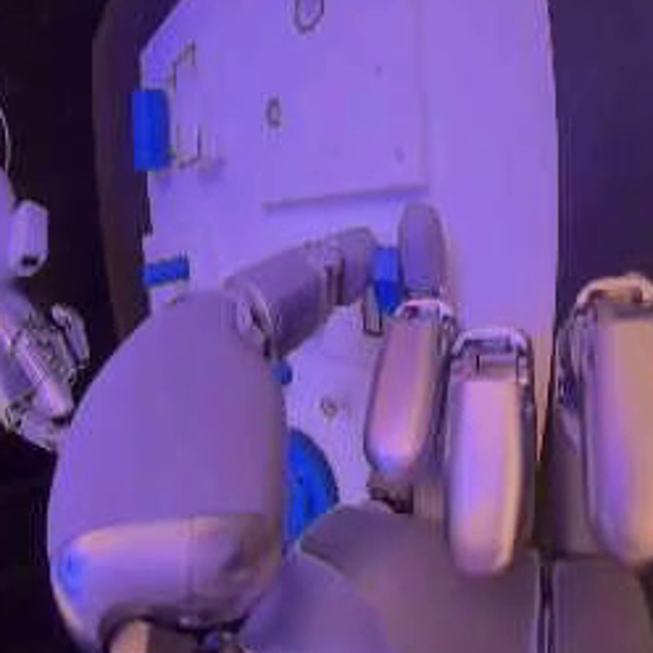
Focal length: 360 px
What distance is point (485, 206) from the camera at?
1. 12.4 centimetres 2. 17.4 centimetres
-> 1
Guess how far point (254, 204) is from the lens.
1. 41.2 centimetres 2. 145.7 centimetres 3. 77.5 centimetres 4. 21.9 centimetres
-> 4
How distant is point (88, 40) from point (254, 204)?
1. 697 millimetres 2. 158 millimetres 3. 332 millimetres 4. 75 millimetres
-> 1
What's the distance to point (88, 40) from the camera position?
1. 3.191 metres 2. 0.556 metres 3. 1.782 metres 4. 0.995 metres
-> 2
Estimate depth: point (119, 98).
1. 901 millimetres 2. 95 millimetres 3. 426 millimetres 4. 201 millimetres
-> 3
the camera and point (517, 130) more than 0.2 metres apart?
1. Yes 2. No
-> 2
